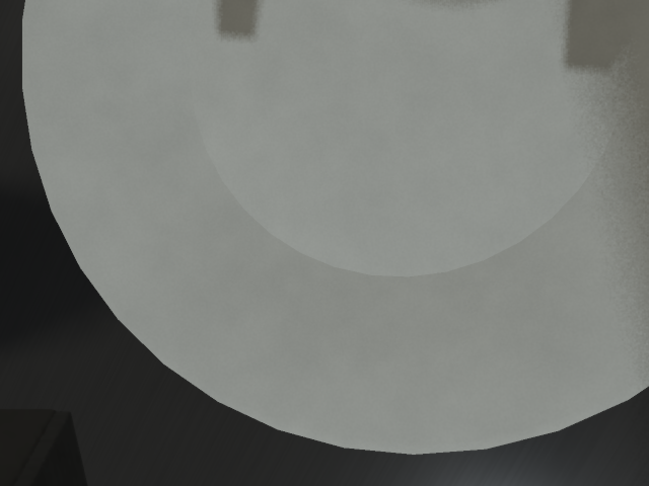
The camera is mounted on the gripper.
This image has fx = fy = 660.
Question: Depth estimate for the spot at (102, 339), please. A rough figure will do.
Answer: Roughly 23 cm

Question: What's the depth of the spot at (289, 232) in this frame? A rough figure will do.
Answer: Roughly 21 cm

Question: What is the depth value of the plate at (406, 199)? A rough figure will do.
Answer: Roughly 20 cm

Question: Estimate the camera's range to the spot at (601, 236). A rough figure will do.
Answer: Roughly 18 cm

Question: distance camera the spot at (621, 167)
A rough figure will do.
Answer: Roughly 18 cm

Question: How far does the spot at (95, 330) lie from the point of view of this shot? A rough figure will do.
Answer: Roughly 23 cm

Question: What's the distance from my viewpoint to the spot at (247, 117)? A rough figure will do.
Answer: Roughly 21 cm

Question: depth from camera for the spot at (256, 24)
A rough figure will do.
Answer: Roughly 21 cm

